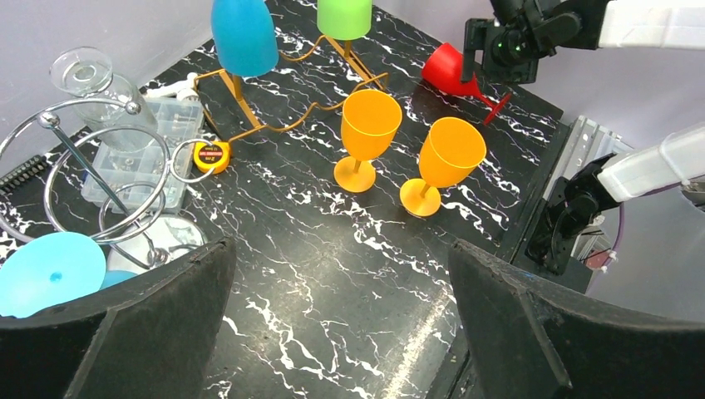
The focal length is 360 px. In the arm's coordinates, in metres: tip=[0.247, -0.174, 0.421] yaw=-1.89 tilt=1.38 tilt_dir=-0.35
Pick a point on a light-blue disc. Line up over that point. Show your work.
Light-blue disc: at (52, 273)
Where the gripper would land: (300, 353)
Offset right in the image ≈ -0.207 m
Offset up in the image ≈ 0.028 m
Image right, in the arm's axes = (cos(yaw), sin(yaw)) = (cos(-1.89), sin(-1.89)) = (-0.314, -0.949)
Image up, in the arm's axes = (-sin(yaw), cos(yaw)) = (0.949, -0.314)
Move = offset right * image right + offset up * image up = -0.207 * (-0.314, -0.949) + 0.028 * (0.949, -0.314) = (0.092, 0.188) m
Target = tip + move = (0.247, -0.174) + (0.092, 0.188) = (0.339, 0.014) m
Length of the move = sqrt(0.092^2 + 0.188^2) = 0.209 m
Already lined up (within 0.02 m)? 0.209 >= 0.02, so no
